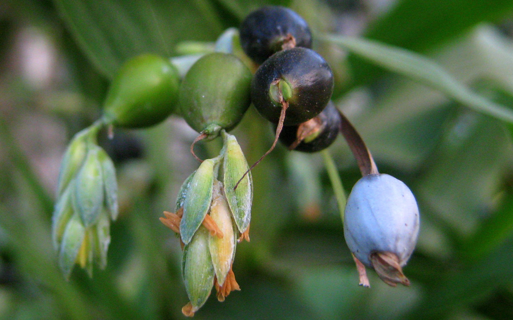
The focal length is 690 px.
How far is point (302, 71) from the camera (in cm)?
6.3
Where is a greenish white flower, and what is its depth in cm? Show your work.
Location: (84, 204)
Edges: (67, 278), (92, 127)
Span in the image = √((92 − 67)² + (278 − 127)²) = 153 px
True span ≈ 1.7 cm
Distance = focal length × true span / span in the image = 690 × 1.7 / 153 = 7.7 cm
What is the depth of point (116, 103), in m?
0.079
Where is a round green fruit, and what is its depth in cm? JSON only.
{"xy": [215, 93], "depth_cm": 6.8}
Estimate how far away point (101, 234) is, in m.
0.075
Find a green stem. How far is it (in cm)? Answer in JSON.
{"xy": [335, 181], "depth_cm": 7.6}
